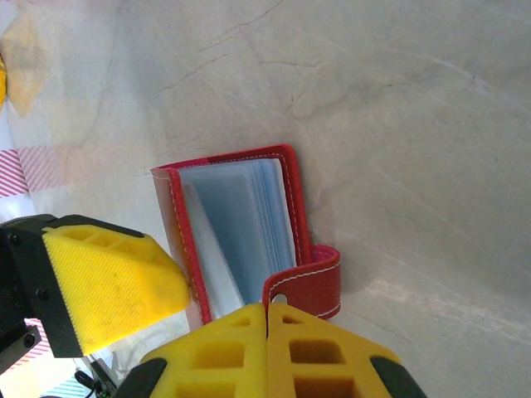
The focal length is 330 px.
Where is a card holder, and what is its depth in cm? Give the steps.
Position in the image: (200, 206)
Edges: (173, 258), (307, 227)
Span in pixels = √((307 - 173)² + (258 - 227)²) = 138 px
Real span ≈ 5.6 cm
Depth = focal length · real span / span in pixels = 330 · 5.6 / 138 = 13.4 cm
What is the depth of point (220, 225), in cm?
13.2
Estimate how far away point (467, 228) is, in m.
0.09
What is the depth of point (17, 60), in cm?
40.3
